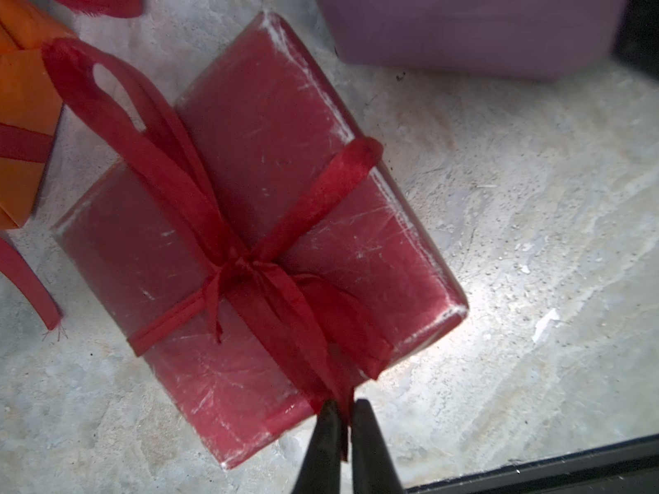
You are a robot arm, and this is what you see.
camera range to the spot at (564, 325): 16 cm
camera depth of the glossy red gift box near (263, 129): 11 cm
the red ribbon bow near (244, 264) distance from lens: 11 cm
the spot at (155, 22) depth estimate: 19 cm
